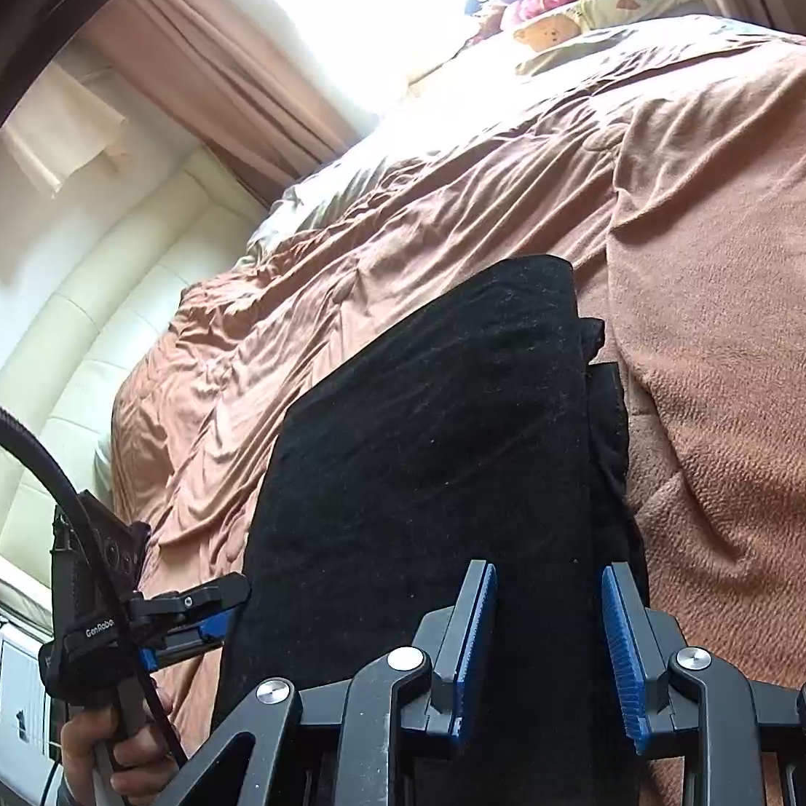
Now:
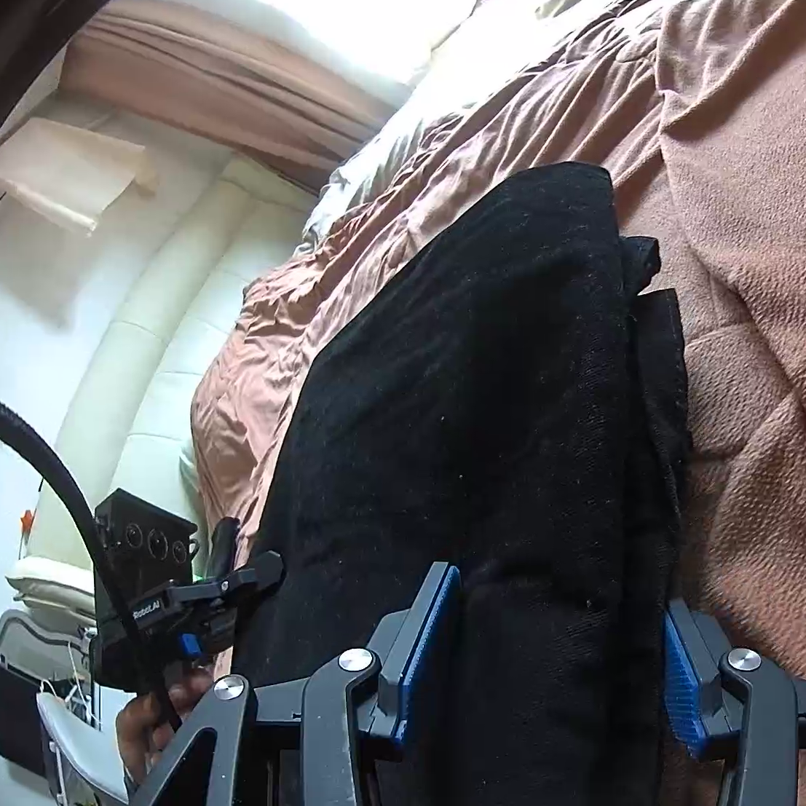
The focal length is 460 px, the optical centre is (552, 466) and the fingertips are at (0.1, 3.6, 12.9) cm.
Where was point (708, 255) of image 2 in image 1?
[630, 356]
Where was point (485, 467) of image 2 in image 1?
[461, 491]
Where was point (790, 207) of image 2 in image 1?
[703, 321]
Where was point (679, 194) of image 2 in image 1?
[615, 296]
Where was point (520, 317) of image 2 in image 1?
[503, 365]
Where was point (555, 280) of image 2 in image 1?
[532, 341]
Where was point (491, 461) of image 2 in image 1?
[467, 485]
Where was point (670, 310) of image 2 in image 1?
[613, 376]
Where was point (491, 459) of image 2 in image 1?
[467, 483]
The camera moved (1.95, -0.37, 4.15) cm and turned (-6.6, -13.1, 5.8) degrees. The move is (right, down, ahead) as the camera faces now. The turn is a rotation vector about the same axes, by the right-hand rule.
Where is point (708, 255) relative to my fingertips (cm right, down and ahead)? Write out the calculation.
In image 1: (630, 356)
Lens distortion: too large to triangulate
Depth by eye ≈ 15.6 cm
Right of the camera ≈ 6.0 cm
Down from the camera ≈ -8.1 cm
From the fingertips = (right, down, depth) − fingertips = (6.0, -8.1, 15.6) − (0.1, 3.6, 12.9) = (5.9, -11.7, 2.7) cm
Between the fingers? no
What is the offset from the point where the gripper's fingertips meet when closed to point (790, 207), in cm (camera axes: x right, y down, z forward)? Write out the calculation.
In image 1: (703, 321)
Lens distortion: too large to triangulate
Depth by eye ≈ 13.7 cm
Right of the camera ≈ 9.1 cm
Down from the camera ≈ -9.9 cm
From the fingertips = (right, down, depth) − fingertips = (9.1, -9.9, 13.7) − (0.1, 3.6, 12.9) = (9.0, -13.5, 0.8) cm
Between the fingers? no
